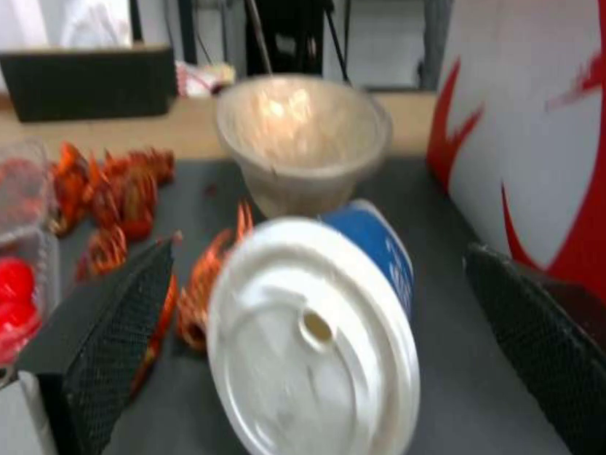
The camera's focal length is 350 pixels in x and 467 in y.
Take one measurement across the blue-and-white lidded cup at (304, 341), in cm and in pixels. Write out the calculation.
Real span ≈ 8.2 cm
Edges: (208, 348), (412, 335)
Span in pixels = √((412 - 208)² + (348 - 335)²) = 204 px
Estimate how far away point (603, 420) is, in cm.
7.1
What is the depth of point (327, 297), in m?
0.123
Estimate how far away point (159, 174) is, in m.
0.366
